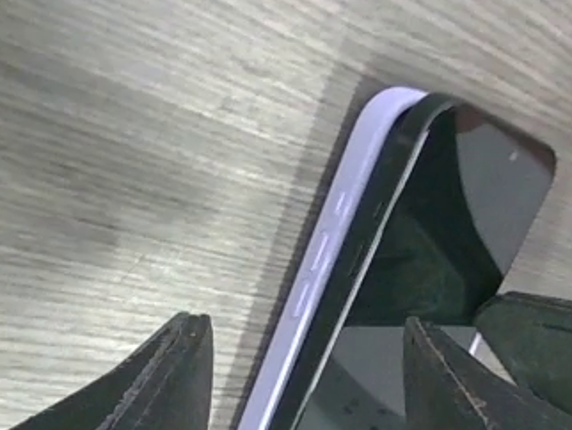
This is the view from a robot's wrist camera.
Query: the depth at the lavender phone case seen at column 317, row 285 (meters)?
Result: 0.191
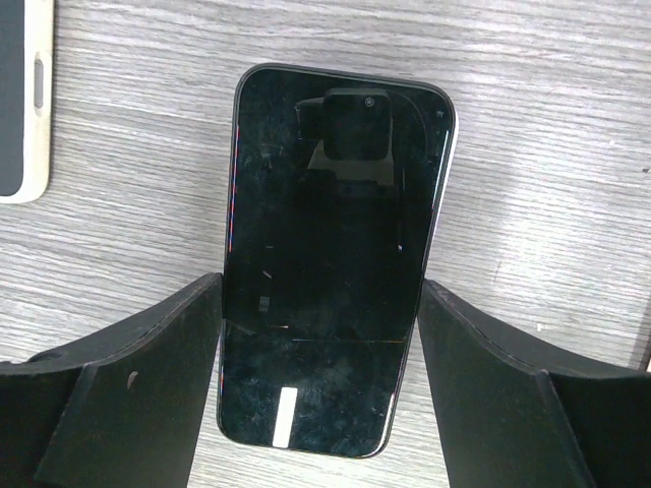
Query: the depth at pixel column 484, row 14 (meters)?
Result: 0.144
